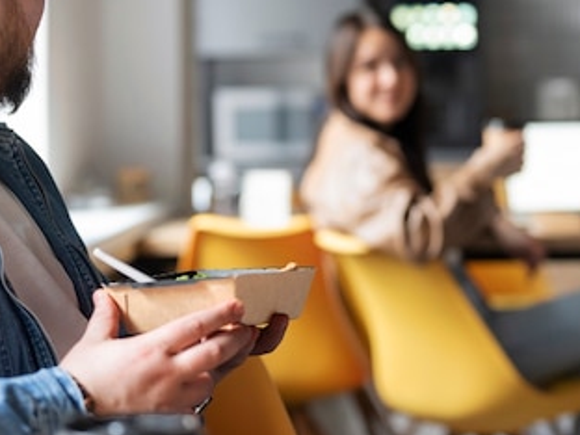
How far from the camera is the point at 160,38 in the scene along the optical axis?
15.7 ft

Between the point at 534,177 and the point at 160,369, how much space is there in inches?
131

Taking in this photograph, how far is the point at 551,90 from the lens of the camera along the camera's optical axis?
7.44 metres

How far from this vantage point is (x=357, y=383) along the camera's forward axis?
11.8 ft

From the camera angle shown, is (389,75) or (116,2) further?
(116,2)

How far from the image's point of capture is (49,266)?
1.59 meters

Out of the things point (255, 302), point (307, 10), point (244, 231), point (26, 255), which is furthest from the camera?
point (307, 10)

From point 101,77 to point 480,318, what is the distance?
6.55 feet

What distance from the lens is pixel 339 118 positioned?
143 inches

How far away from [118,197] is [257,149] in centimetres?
252

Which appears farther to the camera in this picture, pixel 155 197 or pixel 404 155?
pixel 155 197

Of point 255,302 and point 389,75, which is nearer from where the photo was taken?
point 255,302

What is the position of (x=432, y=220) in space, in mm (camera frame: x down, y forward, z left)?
(6, 3165, -324)

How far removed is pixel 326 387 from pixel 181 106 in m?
1.58

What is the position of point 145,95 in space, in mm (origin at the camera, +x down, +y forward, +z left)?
(-420, 4821, 496)

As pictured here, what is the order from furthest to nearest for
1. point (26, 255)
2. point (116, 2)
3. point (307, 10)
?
1. point (307, 10)
2. point (116, 2)
3. point (26, 255)

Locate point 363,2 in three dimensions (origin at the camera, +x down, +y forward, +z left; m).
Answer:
(-1.15, 7.39, -0.39)

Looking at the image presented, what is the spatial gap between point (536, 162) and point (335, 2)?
10.2 ft

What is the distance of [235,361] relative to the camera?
143 centimetres

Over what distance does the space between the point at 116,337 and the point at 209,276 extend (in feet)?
0.34

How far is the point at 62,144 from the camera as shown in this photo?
4247 millimetres

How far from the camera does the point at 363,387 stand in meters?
3.82

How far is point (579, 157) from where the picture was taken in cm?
432
